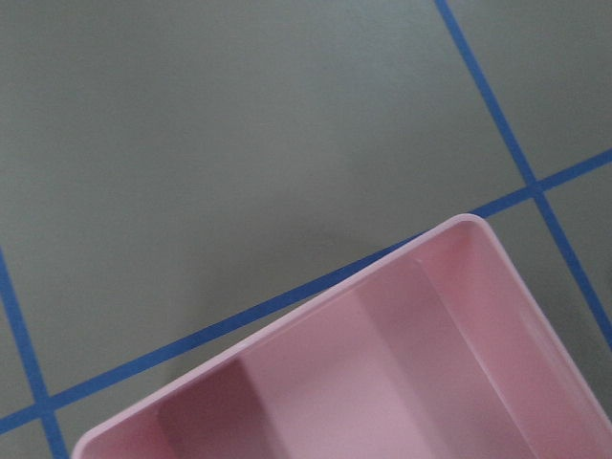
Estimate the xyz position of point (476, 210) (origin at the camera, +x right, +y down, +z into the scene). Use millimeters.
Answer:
(134, -17, 349)

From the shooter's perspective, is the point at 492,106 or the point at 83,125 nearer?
the point at 83,125

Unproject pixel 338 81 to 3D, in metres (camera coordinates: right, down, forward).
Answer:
(0.026, -0.122, 0.362)

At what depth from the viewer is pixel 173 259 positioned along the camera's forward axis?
32.9cm

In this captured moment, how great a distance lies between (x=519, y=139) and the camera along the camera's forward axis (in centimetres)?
36.3

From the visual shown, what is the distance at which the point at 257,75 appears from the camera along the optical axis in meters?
0.358

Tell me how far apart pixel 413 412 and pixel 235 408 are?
0.125m

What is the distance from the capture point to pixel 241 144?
347 mm

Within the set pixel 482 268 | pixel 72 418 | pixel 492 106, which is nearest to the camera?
pixel 482 268

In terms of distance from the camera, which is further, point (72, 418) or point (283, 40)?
point (283, 40)

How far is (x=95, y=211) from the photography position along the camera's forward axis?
33.1cm

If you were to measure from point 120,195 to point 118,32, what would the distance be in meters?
0.136

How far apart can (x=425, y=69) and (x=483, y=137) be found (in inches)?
2.92

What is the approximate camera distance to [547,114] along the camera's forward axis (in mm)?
369

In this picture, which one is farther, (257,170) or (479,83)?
(479,83)

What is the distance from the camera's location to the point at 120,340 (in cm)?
31.7

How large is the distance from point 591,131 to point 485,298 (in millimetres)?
198

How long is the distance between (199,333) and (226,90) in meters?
0.189

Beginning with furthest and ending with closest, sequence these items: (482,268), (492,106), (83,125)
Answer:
(492,106) → (83,125) → (482,268)

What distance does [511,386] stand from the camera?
308 millimetres

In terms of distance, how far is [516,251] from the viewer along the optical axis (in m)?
0.347

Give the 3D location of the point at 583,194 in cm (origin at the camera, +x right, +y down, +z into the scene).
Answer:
(22.4, -3.0, 35.9)

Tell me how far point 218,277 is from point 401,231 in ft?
0.468
